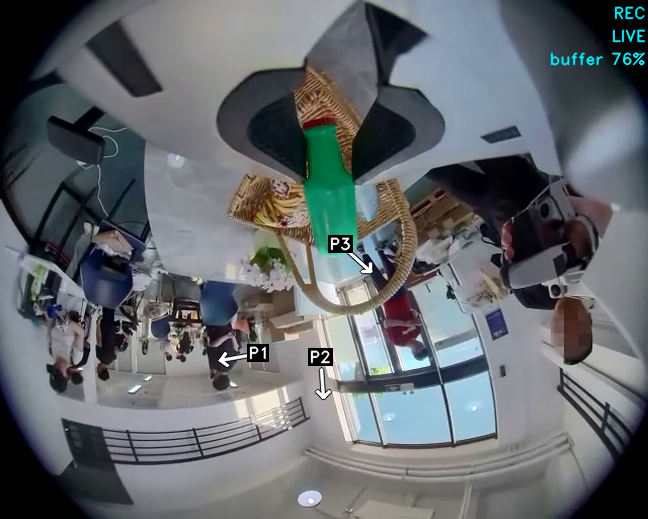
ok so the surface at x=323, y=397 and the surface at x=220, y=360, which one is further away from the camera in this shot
surface at x=323, y=397
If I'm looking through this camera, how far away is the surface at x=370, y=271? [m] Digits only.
2.25
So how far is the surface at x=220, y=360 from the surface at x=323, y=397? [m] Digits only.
3.16
